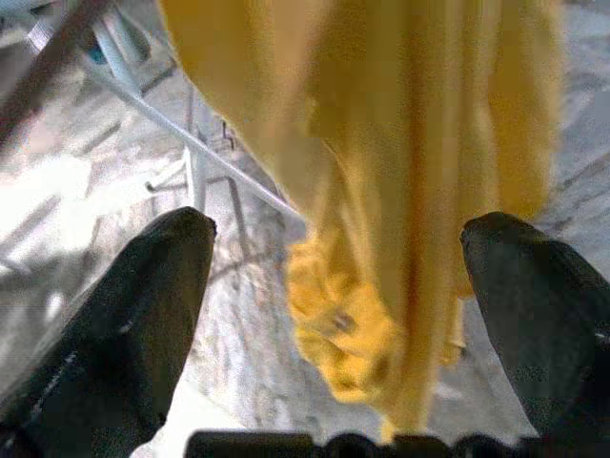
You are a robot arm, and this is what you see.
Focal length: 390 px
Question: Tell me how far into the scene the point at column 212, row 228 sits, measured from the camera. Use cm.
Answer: 10.7 cm

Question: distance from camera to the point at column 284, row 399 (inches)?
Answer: 30.3 in

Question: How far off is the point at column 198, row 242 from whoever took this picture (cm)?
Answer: 9.2 cm

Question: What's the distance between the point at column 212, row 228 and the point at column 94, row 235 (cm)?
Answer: 127.1 cm

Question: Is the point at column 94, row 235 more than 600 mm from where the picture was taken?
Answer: yep

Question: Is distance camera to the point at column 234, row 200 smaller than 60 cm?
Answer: nope

